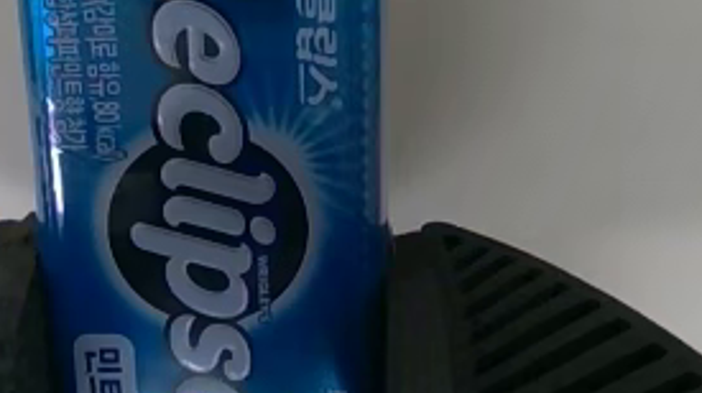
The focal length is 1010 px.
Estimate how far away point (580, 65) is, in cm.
14.4
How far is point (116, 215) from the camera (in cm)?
10.3
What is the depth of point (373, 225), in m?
0.105
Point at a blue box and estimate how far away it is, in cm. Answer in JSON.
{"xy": [200, 21], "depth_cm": 9.8}
